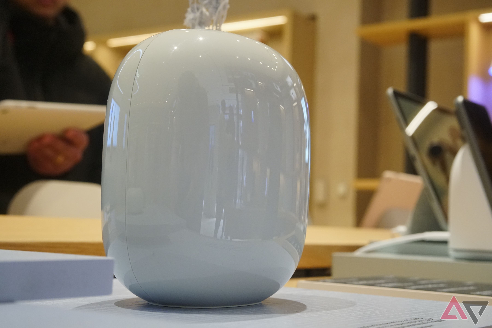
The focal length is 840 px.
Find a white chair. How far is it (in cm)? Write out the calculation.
Location: (57, 199)
Opposite edges: (11, 200), (100, 198)
Size in the image = sqrt((100 - 11)^2 + (200 - 198)^2) = 89 px
Physical size: about 28.0 cm
Depth = focal length * physical size / size in the image = 840 * 28.0 / 89 = 264.3 cm
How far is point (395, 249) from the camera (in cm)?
197.6
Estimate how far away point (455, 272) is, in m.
1.756
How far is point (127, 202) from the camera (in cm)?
127.0
